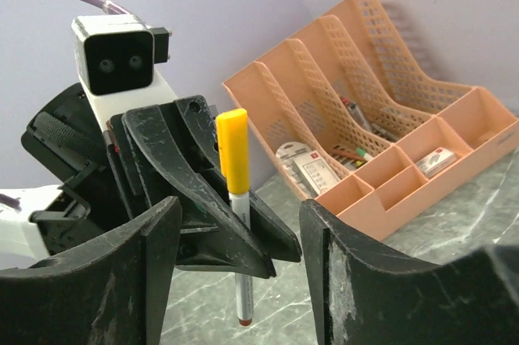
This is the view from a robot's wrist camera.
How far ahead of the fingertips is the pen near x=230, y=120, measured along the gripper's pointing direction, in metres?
0.023 metres.
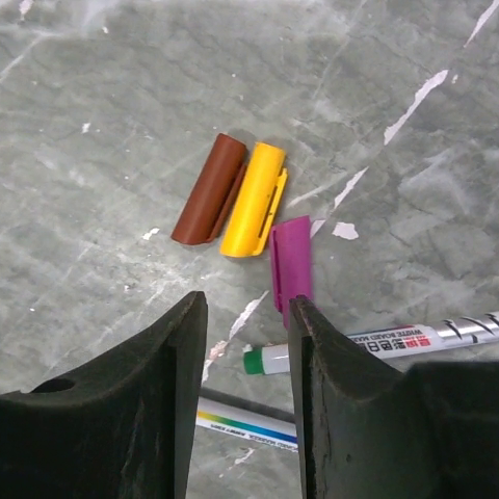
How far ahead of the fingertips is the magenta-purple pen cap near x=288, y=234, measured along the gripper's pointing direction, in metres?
0.024 metres.
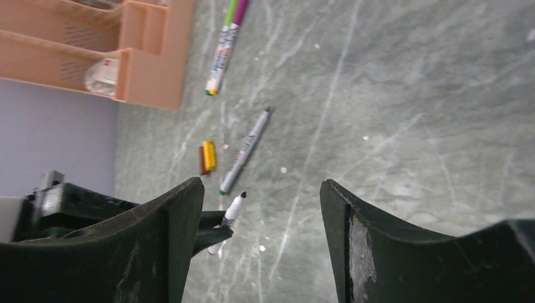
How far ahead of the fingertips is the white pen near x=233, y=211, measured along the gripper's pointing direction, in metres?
0.020 metres.
